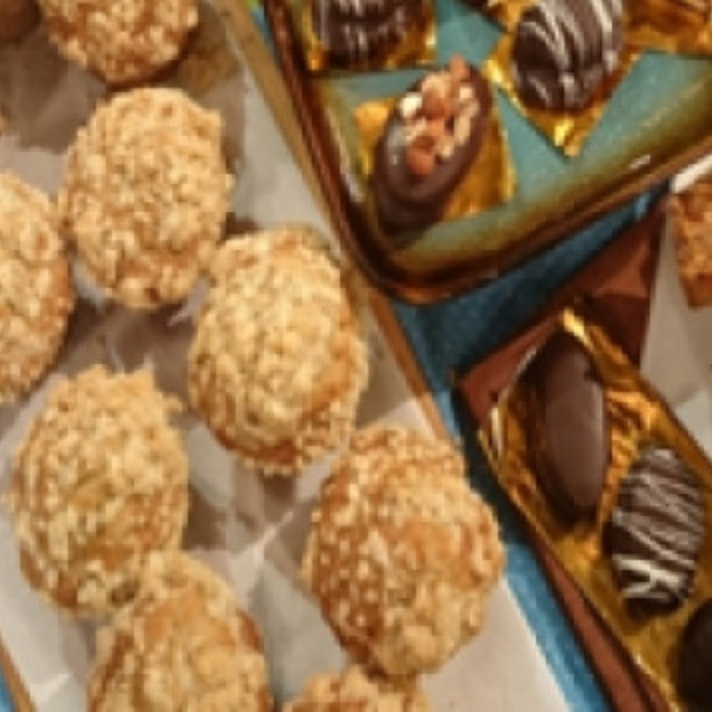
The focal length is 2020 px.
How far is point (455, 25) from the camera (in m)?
0.60
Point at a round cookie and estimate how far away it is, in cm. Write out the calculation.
Location: (99, 489)
Edge pixels: (73, 613), (121, 375)
Span in pixels = √((121 - 73)² + (613 - 375)²) = 243 px
Physical span ≈ 6.5 cm
Distance = focal length · physical span / span in pixels = 2020 · 6.5 / 243 = 54.0 cm
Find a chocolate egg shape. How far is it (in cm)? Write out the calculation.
Location: (567, 425)
Edge pixels: (557, 331), (577, 519)
Span in pixels = √((577 - 557)² + (519 - 331)²) = 189 px
Physical span ≈ 5.3 cm
Distance = focal length · physical span / span in pixels = 2020 · 5.3 / 189 = 56.6 cm
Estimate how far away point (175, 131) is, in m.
0.56
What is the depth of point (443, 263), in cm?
56.8
